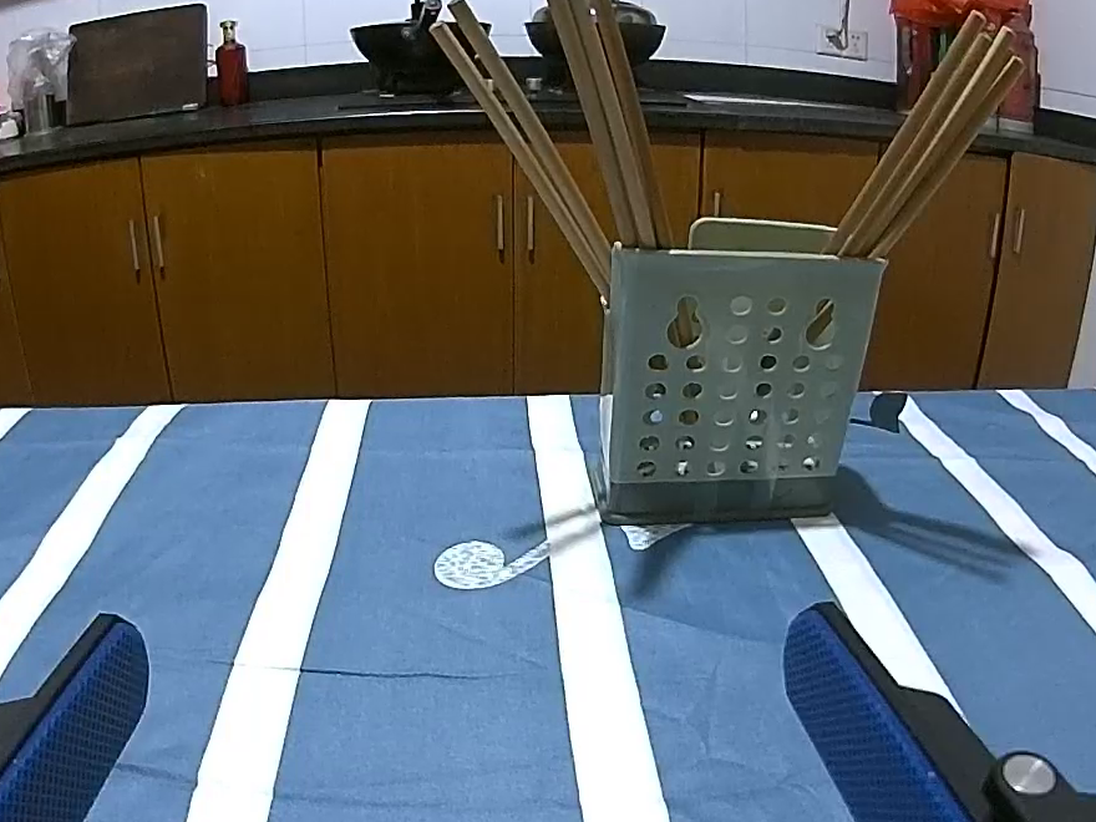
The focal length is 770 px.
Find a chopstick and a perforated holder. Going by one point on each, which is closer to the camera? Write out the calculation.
Chopstick: pixel (908, 135), depth: about 28.1 cm
Perforated holder: pixel (735, 343), depth: about 33.9 cm
Compare the depths: 28.1 < 33.9
Closer: chopstick
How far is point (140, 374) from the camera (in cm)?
160.8
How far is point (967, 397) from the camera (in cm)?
51.4
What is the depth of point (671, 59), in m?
1.867
